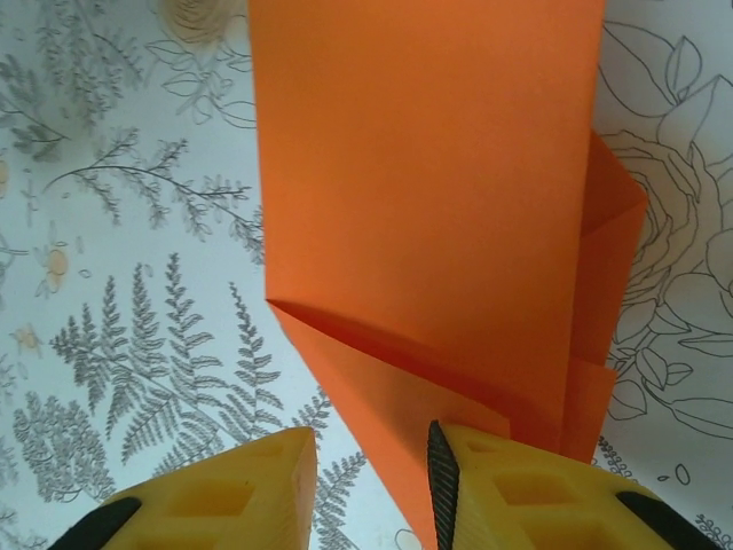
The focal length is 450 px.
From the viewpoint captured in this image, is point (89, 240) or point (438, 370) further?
point (89, 240)

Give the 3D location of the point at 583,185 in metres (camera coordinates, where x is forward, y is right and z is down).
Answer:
(0.084, 0.040, -0.017)

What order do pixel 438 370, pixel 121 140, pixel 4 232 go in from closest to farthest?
pixel 438 370, pixel 121 140, pixel 4 232

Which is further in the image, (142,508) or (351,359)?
(351,359)

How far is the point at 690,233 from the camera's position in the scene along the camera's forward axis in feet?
0.313

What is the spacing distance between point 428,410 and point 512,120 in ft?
0.213

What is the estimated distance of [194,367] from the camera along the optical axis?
6.37 inches

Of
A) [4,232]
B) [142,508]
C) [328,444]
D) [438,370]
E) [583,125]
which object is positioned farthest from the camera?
[4,232]

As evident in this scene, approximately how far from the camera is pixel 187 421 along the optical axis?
165 mm

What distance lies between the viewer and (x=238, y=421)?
154mm

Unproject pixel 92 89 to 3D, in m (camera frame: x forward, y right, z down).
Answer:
(0.176, -0.111, -0.073)

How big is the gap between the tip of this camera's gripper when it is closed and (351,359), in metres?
0.028

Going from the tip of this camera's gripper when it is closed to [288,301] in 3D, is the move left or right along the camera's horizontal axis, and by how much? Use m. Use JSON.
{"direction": "left", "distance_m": 0.026}

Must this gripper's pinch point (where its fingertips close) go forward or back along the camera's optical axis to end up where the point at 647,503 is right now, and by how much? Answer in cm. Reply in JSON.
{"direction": "back", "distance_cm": 3.3}

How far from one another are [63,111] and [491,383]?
0.200m

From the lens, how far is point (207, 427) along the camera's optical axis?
161 millimetres

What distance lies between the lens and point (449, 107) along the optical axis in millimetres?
97

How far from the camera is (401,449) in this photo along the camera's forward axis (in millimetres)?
112

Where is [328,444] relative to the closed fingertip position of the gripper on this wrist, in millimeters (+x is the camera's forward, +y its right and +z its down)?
(46, -14, 17)

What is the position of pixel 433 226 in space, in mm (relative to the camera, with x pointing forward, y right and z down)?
(102, 15, -11)

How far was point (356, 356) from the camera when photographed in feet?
0.379

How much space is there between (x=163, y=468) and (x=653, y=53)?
0.667ft

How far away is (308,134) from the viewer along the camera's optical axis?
0.123 m

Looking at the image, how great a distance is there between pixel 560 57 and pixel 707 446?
8.8 centimetres

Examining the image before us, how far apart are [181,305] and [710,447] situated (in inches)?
6.28

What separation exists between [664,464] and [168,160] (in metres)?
0.174
